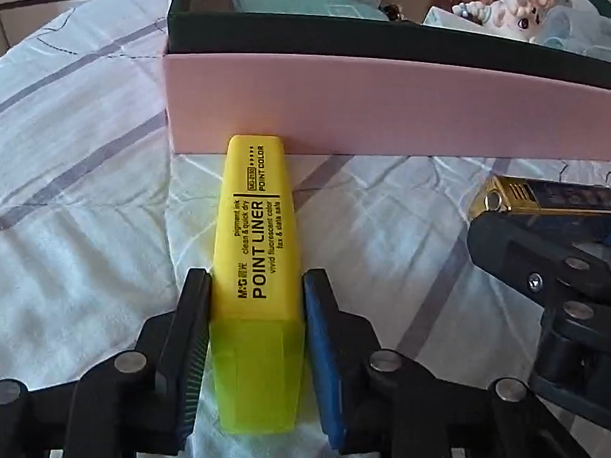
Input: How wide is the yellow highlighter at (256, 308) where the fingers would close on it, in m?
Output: The span of the yellow highlighter at (256, 308) from edge to edge is 0.024 m.
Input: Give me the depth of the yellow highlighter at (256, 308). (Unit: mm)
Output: The range from the camera to the yellow highlighter at (256, 308) is 107 mm.
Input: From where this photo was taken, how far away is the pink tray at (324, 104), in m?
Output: The pink tray at (324, 104) lies at roughly 0.148 m from the camera.
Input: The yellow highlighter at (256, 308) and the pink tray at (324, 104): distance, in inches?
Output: The distance of the yellow highlighter at (256, 308) from the pink tray at (324, 104) is about 3.0 in.
